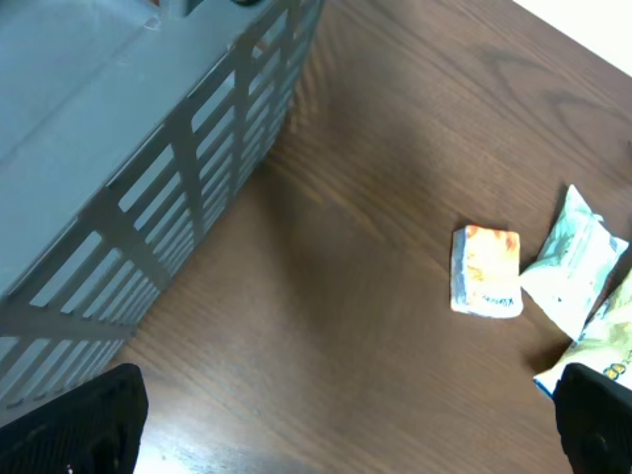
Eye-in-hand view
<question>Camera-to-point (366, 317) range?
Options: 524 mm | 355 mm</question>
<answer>355 mm</answer>
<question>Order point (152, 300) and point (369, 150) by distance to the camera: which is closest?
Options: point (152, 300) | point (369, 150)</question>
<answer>point (152, 300)</answer>
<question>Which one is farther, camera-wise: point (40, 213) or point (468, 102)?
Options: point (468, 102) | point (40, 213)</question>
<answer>point (468, 102)</answer>
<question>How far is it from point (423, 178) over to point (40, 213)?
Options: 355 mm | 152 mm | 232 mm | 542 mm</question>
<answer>355 mm</answer>
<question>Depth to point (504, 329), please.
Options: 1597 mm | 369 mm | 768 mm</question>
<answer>369 mm</answer>
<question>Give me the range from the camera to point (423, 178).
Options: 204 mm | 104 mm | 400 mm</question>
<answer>400 mm</answer>
